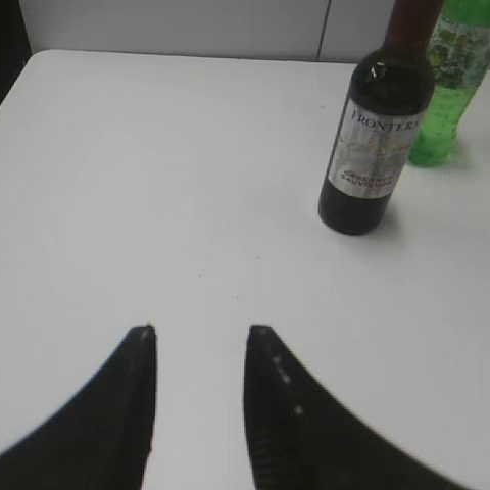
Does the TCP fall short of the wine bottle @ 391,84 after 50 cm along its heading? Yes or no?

No.

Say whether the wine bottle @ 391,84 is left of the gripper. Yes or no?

No.

